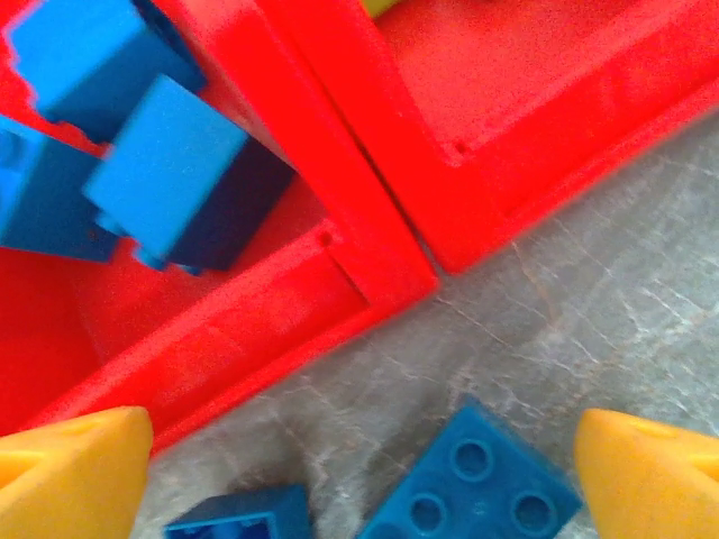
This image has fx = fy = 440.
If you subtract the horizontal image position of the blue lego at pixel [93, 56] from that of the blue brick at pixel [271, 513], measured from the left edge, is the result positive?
yes
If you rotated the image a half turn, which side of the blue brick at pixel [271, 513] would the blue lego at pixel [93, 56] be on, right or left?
right
